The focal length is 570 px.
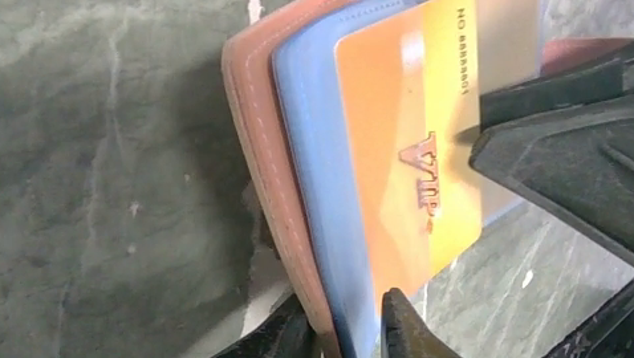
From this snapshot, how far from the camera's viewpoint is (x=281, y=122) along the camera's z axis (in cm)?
12.0

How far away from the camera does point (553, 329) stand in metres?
0.34

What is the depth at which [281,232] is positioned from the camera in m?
0.12

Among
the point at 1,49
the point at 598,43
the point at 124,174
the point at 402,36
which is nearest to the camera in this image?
the point at 1,49

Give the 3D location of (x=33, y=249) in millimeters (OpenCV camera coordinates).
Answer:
(-54, 14, 114)

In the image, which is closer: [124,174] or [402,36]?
[124,174]

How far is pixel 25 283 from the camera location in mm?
114

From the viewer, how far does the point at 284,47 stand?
0.12 m

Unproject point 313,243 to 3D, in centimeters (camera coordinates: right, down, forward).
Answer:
(0.0, 1.5, 12.8)

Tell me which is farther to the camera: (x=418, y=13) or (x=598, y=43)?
(x=598, y=43)

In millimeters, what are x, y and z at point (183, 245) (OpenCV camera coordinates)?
(-31, 16, 137)

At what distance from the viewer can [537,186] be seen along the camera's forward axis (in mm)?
161

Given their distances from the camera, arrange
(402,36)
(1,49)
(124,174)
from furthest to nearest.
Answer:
(402,36)
(124,174)
(1,49)

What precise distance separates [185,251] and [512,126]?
0.09 m

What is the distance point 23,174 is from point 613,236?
0.504 ft

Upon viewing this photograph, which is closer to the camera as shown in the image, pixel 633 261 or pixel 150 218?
pixel 150 218

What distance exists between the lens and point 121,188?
0.12m

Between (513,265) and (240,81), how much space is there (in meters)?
0.20

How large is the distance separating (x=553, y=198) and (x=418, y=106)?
0.05 meters

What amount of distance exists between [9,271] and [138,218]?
26mm

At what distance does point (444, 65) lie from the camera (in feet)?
0.52

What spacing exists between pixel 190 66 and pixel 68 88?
0.083ft

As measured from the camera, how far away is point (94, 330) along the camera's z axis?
0.416 feet
